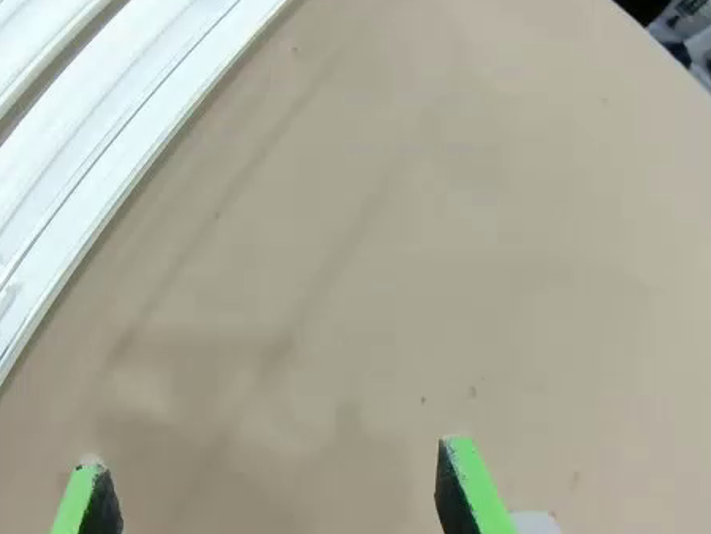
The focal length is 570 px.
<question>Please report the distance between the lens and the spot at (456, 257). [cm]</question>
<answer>approximately 28.3 centimetres</answer>
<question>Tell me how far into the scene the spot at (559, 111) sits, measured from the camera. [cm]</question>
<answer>approximately 32.3 centimetres</answer>
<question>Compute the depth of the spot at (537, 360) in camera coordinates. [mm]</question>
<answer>approximately 285 millimetres</answer>
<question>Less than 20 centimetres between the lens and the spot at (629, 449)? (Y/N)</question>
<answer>N</answer>
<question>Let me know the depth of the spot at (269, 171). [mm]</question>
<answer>approximately 265 millimetres</answer>
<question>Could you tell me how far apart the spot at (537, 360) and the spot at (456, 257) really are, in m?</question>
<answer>approximately 0.068 metres</answer>
